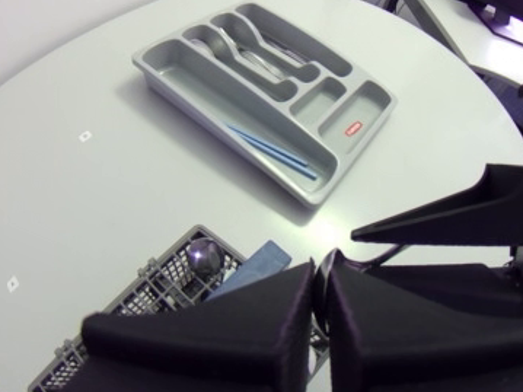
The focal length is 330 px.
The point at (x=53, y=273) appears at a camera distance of 33.8cm.
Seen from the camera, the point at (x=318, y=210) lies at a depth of 42.9cm.
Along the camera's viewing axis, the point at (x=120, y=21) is 58.3cm out.
